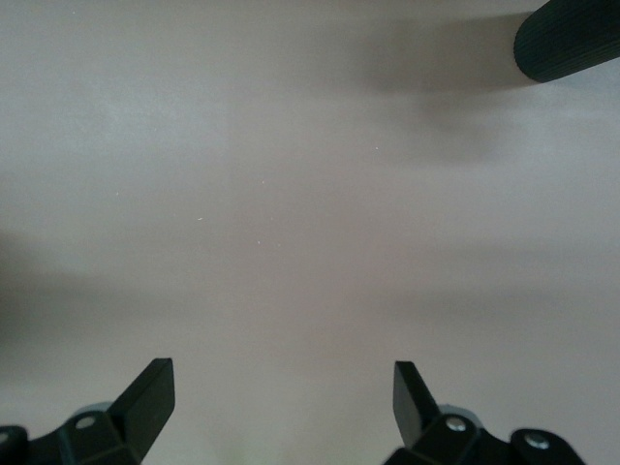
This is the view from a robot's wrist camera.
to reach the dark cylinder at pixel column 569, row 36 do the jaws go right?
yes
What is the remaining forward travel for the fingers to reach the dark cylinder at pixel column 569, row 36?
254 mm
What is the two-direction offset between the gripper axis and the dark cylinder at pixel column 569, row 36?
right: 283 mm, up: 240 mm
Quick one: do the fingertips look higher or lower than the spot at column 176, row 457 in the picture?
higher
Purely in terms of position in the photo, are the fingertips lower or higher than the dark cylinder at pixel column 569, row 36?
lower
